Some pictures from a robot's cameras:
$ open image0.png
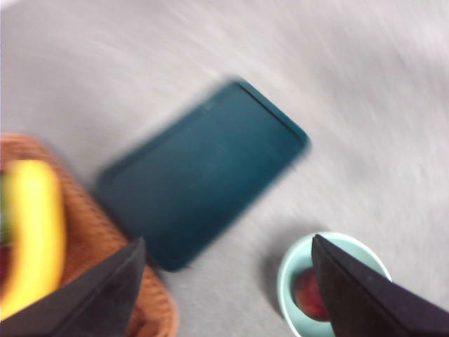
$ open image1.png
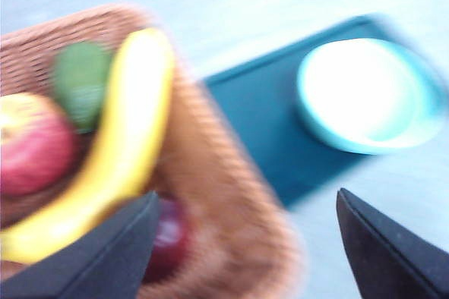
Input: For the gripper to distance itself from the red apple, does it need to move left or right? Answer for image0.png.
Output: Left.
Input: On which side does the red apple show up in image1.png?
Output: Left.
